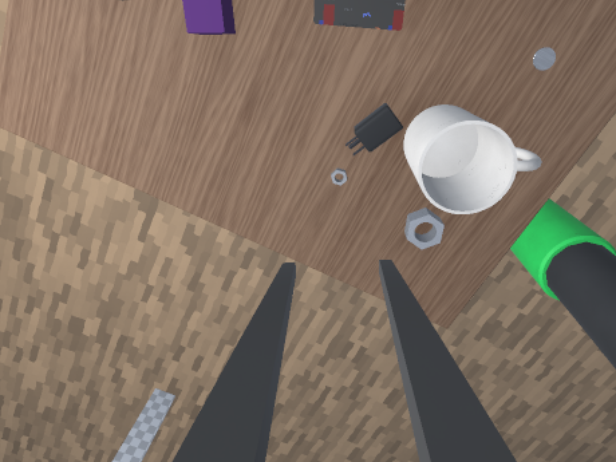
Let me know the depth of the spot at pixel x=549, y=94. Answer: 13.5 inches
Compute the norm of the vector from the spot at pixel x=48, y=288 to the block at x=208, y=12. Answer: 64.5 inches
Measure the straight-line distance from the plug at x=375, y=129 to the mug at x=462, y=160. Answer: 4.2 inches
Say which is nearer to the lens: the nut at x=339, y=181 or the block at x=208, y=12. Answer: the block
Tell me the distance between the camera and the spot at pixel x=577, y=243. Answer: 15.4 inches
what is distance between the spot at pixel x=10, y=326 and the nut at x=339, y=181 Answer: 73.7 inches
